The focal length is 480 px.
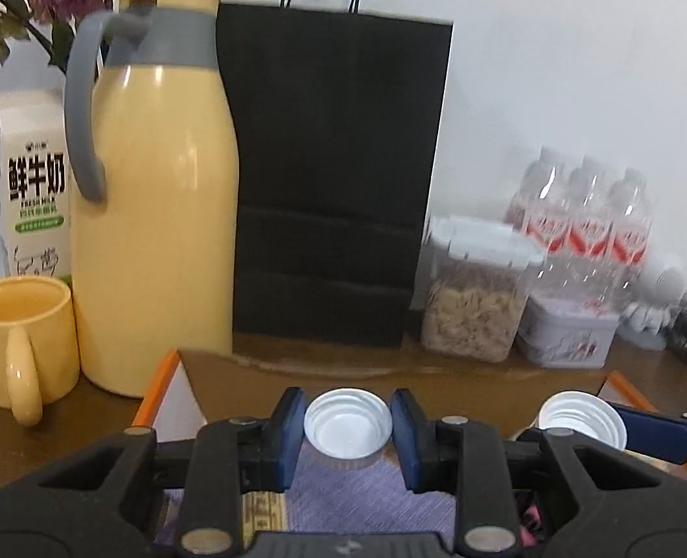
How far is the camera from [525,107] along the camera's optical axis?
0.53 meters

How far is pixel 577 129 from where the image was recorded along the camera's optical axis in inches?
21.10

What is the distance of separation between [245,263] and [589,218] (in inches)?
15.89

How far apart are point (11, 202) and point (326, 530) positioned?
1.281 ft

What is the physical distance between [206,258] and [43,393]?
16.8cm

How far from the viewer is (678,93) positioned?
0.51m

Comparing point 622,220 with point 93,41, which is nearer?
point 93,41

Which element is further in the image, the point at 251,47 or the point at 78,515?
the point at 251,47

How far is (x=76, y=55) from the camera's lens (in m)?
0.23

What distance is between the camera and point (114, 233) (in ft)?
1.01

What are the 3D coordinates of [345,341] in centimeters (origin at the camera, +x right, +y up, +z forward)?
(0.2, -6.4, 49.4)

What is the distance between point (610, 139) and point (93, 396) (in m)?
0.64

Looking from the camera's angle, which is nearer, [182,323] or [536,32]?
[182,323]

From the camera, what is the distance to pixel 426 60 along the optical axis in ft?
1.32

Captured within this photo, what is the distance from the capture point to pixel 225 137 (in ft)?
1.13

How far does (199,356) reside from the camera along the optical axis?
0.30m

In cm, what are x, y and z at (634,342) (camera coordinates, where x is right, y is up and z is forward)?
(39.6, -8.7, 57.2)
